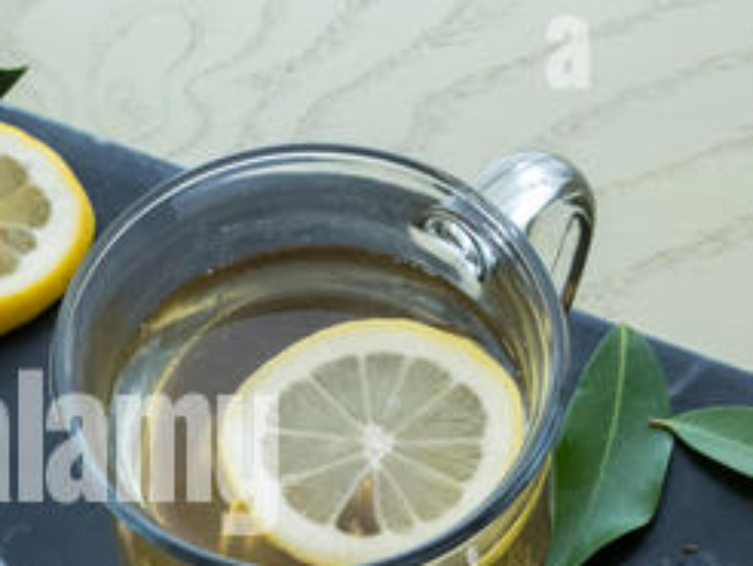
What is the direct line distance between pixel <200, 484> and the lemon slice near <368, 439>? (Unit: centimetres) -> 3.6
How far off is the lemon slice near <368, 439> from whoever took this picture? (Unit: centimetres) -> 59.0
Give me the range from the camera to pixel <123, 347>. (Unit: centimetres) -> 61.2
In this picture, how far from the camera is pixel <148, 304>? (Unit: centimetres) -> 61.5
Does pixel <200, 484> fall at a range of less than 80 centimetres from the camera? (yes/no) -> yes
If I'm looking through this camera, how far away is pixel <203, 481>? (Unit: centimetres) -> 59.9
